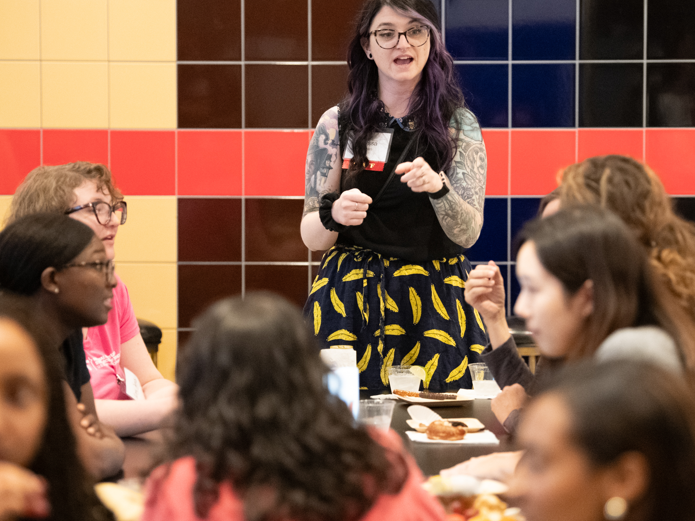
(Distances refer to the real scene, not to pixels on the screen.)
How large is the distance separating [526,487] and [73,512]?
568 mm

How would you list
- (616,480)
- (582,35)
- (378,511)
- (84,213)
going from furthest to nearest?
(582,35) → (84,213) → (378,511) → (616,480)

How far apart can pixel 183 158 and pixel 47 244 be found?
517 cm

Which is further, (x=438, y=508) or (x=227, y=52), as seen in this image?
(x=227, y=52)

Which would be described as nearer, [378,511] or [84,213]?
[378,511]

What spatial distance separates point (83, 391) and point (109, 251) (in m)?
1.29

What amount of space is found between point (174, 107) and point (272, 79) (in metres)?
0.49

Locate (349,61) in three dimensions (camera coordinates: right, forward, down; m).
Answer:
(0.01, 5.77, -0.62)

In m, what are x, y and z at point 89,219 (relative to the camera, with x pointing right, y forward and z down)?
(-0.72, 5.16, -0.11)

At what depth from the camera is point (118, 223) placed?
538cm

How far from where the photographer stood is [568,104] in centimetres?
890

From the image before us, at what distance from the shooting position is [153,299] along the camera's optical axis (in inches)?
357

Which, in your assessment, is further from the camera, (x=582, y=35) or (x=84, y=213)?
(x=582, y=35)

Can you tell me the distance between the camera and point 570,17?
29.0 ft

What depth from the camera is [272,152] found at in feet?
29.5

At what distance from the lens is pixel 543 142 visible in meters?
8.94

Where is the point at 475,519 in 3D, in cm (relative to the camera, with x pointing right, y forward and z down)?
(21, 299, 42)

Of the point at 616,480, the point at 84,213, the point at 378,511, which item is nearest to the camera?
the point at 616,480

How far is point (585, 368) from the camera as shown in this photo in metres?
1.93

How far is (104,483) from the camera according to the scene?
3.32 metres

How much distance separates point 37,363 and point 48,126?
6.90 m

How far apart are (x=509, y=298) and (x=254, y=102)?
159 cm

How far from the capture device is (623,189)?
3.81m
